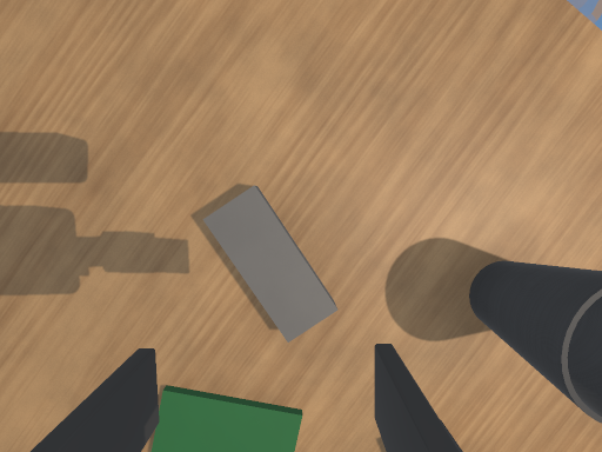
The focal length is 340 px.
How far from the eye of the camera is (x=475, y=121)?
0.822 ft

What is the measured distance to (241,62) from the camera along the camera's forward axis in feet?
0.79

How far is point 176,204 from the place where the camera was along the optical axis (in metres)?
0.25

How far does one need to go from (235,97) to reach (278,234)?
105 mm

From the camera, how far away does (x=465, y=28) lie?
0.804 ft

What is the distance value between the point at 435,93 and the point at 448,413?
0.25 m

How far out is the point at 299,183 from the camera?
24.9cm

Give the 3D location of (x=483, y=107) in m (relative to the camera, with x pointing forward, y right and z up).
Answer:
(0.250, 0.136, 0.088)

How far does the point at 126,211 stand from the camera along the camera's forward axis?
0.25m

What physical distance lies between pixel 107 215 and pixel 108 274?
4.4cm

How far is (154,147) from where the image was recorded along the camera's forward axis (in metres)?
0.24

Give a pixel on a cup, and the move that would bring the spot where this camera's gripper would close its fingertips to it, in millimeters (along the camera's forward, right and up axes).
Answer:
(548, 323), offset (75, 136, -5)

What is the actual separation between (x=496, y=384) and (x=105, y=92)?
370mm

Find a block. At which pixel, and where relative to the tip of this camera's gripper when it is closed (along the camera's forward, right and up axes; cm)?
[271, 263], offset (13.3, -1.1, 1.9)

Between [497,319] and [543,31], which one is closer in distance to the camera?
[497,319]

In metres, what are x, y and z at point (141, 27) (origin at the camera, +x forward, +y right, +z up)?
(0.237, -0.113, 0.140)

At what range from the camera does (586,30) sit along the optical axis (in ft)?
0.81

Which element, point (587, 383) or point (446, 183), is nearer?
point (587, 383)

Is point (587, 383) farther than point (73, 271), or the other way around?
point (73, 271)
